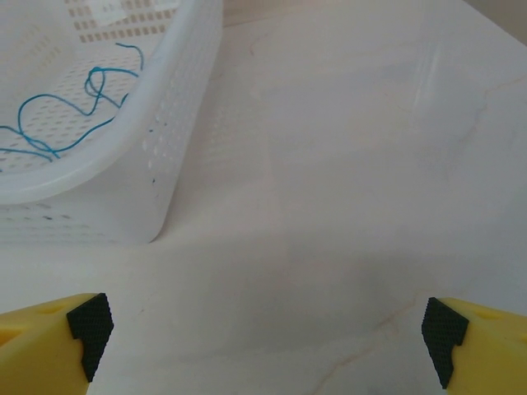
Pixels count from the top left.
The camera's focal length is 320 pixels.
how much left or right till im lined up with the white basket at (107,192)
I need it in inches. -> 2.8 inches to the left
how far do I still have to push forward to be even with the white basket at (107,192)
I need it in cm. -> approximately 6.0 centimetres
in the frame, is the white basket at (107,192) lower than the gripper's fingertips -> no
